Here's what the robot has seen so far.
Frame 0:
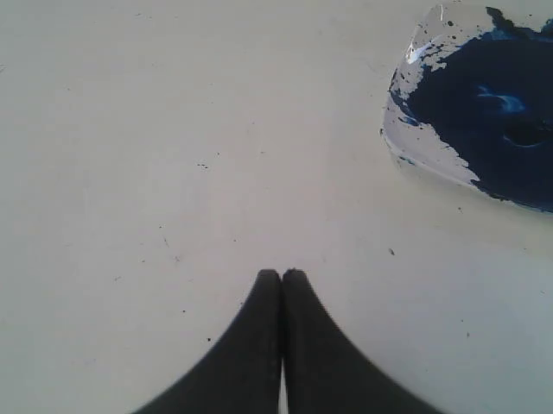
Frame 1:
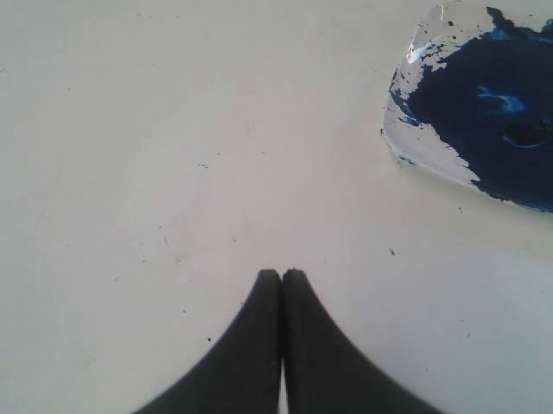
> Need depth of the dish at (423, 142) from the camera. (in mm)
approx. 261 mm
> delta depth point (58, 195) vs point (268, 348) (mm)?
approx. 171 mm
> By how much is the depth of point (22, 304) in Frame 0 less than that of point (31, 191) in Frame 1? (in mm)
48 mm
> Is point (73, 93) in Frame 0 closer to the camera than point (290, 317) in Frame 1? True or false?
false
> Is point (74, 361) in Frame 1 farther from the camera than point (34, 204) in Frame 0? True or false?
false
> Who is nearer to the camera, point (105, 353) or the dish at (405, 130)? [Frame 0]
point (105, 353)
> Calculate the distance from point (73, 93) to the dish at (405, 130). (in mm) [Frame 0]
approx. 234 mm
